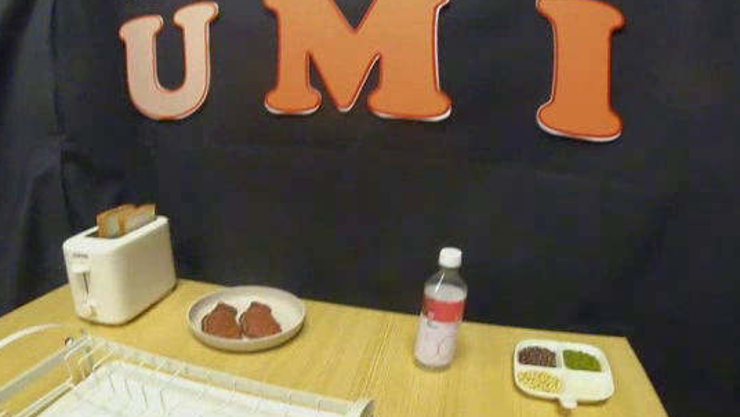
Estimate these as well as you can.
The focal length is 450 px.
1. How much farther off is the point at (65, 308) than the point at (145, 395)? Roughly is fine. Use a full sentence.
The offset in depth of the point at (65, 308) relative to the point at (145, 395) is 21 centimetres.
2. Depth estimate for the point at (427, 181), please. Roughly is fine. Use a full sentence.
The point at (427, 181) appears at a camera distance of 76 centimetres.
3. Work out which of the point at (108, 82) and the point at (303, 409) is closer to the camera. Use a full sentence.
The nearer to the camera, of the point at (108, 82) and the point at (303, 409), is the point at (303, 409).
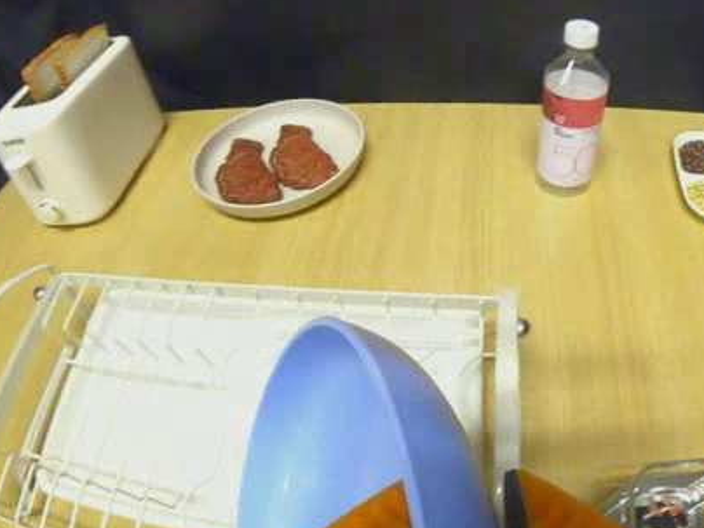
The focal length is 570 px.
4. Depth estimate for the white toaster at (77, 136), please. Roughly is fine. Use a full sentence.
The white toaster at (77, 136) appears at a camera distance of 54 centimetres.
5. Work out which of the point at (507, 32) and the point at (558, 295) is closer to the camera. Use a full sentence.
The nearer to the camera, of the point at (507, 32) and the point at (558, 295), is the point at (558, 295).
